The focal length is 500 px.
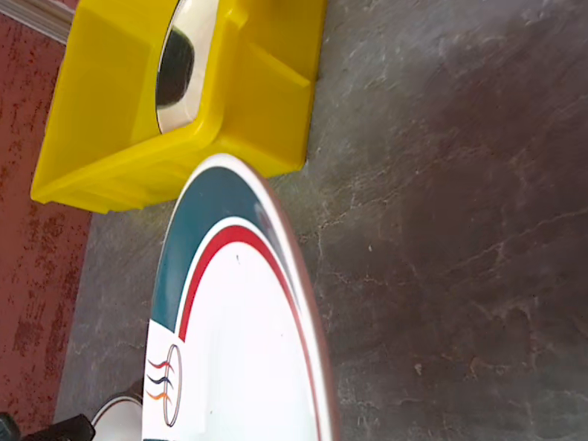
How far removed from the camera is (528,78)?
26.8cm

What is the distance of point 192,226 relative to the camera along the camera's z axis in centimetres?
20.9

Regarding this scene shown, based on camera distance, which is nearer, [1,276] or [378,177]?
[378,177]

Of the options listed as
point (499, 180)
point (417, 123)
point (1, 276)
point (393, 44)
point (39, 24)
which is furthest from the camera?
point (39, 24)

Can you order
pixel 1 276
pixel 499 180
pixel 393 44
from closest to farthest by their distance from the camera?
pixel 499 180 < pixel 393 44 < pixel 1 276

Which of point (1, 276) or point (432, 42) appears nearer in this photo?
point (432, 42)

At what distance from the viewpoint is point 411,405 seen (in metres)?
0.270

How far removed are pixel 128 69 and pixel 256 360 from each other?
0.577m

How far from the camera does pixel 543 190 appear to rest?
24.5 cm

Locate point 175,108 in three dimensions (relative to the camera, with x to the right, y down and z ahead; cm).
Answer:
(-10.8, -9.6, 48.2)

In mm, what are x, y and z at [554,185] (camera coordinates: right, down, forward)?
(131, -16, 242)

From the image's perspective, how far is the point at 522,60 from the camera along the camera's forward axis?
0.895 feet

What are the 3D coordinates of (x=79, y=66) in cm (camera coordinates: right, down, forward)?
(-25.1, -17.0, 62.5)

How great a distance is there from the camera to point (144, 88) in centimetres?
66.3

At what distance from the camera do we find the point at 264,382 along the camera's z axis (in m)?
0.158

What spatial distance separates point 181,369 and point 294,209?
19.0 cm

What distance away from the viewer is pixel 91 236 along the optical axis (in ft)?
2.280

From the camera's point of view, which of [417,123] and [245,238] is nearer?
[245,238]

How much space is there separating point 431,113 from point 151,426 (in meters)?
0.229

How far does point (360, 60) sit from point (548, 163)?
0.172 meters

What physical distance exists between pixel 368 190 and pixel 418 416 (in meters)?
0.140

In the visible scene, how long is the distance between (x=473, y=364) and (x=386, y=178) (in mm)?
127

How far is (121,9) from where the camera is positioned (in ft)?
2.048
